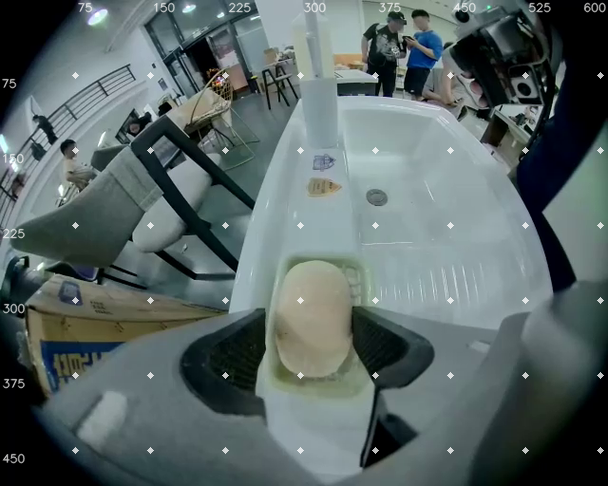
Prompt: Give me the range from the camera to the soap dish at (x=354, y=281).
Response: approx. 129 millimetres

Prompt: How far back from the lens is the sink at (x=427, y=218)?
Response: approx. 292 millimetres

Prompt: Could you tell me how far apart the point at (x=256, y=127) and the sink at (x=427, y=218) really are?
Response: approx. 2022 millimetres

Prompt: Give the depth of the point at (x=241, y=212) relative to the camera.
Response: approx. 849 millimetres

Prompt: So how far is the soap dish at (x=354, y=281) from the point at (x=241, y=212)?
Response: approx. 876 millimetres

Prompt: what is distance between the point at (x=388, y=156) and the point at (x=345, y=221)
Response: approx. 393 millimetres

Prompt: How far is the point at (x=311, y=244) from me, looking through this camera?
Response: approx. 146 millimetres

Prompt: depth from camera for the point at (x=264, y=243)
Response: approx. 131 millimetres

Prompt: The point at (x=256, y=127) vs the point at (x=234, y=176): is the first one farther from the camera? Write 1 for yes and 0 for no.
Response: 1

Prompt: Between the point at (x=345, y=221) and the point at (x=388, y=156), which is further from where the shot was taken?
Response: the point at (x=388, y=156)

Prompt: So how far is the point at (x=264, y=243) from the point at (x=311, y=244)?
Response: approx. 46 millimetres

